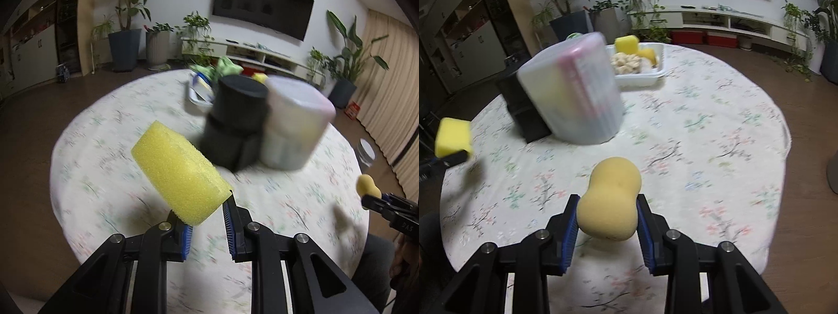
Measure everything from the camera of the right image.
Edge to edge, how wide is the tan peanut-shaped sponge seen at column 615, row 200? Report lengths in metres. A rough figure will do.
0.03 metres
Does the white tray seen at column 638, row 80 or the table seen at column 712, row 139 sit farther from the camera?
the white tray
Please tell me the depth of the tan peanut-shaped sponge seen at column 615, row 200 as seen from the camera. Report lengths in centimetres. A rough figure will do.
10 centimetres
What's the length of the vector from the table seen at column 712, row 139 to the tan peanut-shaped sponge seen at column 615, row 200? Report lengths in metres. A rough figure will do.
0.17 metres
